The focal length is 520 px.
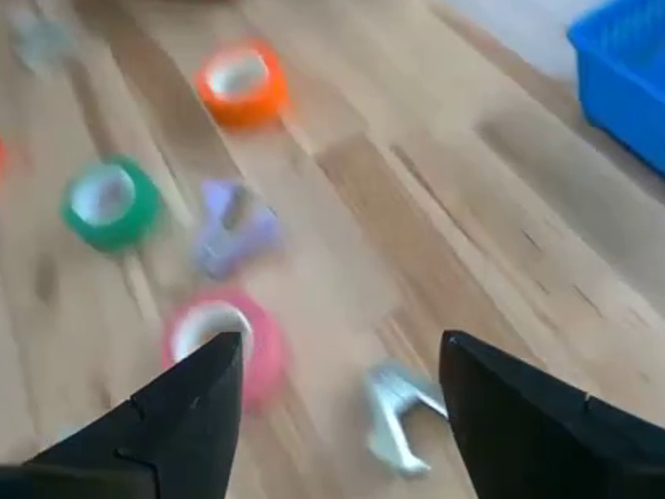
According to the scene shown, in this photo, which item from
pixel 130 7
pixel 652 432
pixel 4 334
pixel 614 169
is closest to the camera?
pixel 652 432

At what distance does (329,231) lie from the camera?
0.316m

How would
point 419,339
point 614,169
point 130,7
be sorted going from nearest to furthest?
1. point 419,339
2. point 614,169
3. point 130,7

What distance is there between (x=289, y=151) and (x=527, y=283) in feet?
0.571

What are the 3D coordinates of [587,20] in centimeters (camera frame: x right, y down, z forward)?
(13.0, -11.7, 27.4)

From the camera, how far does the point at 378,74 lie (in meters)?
0.369

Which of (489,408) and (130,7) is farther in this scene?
(130,7)

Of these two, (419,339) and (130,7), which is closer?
(419,339)

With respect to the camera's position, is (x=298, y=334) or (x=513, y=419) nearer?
(x=513, y=419)

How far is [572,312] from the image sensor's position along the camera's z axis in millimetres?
264

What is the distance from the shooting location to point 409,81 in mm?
360

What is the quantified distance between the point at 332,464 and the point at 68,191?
0.825 ft

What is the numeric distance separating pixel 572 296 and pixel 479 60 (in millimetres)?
175

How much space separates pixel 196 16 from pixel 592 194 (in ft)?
1.148

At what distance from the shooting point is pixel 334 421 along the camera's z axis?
262mm

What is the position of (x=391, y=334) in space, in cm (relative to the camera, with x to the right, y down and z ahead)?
(3.1, 4.5, 27.7)

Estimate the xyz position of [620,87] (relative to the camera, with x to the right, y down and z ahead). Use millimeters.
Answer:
(141, -79, 263)

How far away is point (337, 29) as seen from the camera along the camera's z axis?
400 millimetres

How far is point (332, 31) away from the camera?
40.1cm

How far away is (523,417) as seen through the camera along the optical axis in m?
0.075

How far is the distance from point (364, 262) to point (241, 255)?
7.8cm

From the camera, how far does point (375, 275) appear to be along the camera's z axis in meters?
0.296

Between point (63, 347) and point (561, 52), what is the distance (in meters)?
0.371
